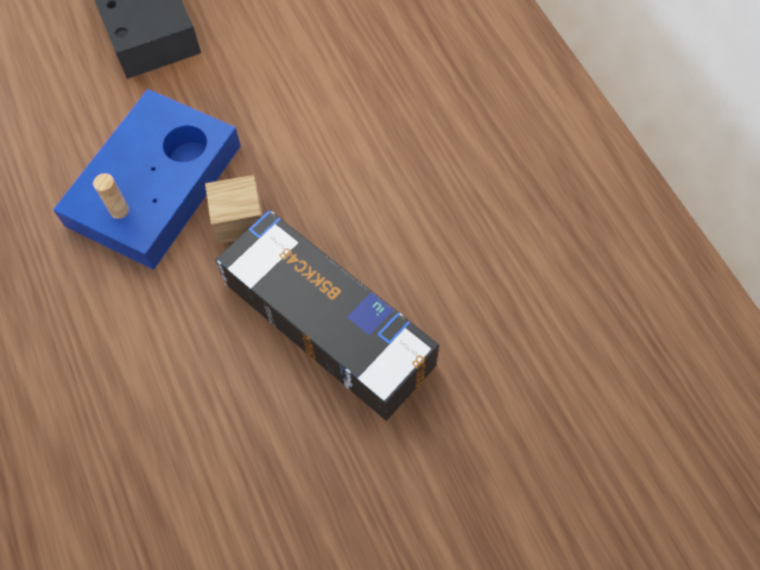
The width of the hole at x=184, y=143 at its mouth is 1.6 inches.
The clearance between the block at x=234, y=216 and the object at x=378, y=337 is 0.3 inches.
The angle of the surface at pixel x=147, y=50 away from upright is 0 degrees.
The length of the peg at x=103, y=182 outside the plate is 1.8 inches.
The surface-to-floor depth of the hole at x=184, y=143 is 1.0 inches.
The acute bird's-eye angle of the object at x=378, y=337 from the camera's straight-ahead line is 47 degrees.
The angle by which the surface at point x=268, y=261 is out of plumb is 90 degrees.
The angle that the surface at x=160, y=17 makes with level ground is 0 degrees.
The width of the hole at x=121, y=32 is 0.5 inches.
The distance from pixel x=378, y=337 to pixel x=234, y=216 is 6.7 inches.
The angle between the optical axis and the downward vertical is 26 degrees.
